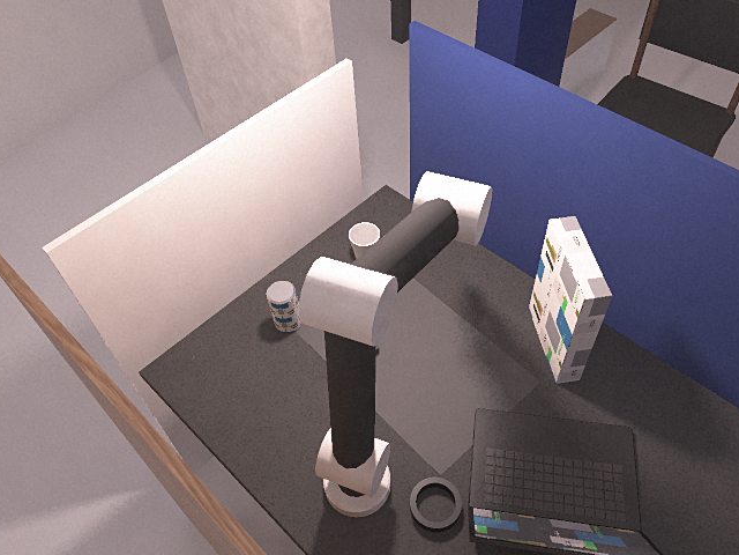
Q1. Between the box located at <568, 300> and the cup located at <363, 237>, which is at greater depth?
A1. The cup.

Q2. What's the distance from my viewpoint to the spot at pixel <636, 495>? Measure in feet. Round it. Spell it out.
A2. Four feet.

Q3. What's the distance to the spot at pixel <510, 465> from the camera position? Measure in feet. Round it. Spell it out.
A3. Four feet.

Q4. Need the closer of the laptop located at <554, 486> and the spot at pixel <543, 345> to the camera.
A4. The laptop located at <554, 486>.

Q5. How far do you reckon the spot at pixel <636, 495> is from the cup located at <363, 237>? Measure in feet. Round it. Spell it out.
A5. Three feet.

